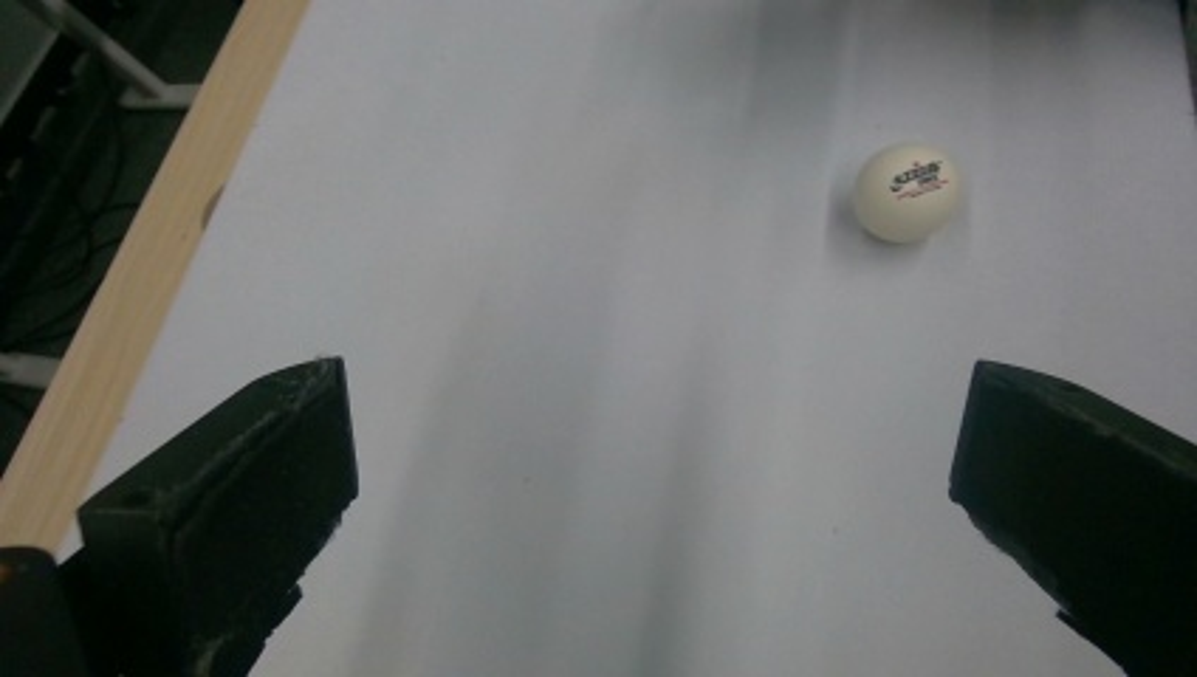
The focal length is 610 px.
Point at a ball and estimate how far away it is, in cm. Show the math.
Position in the image: (907, 193)
Opposite edges: (904, 148), (904, 244)
Size in the image = 244 - 148 = 96 px
Actual size: about 3.7 cm
Distance = focal length * actual size / size in the image = 610 * 3.7 / 96 = 23.5 cm
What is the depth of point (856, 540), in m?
0.226
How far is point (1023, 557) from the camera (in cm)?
7.8
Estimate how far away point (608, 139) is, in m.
0.322
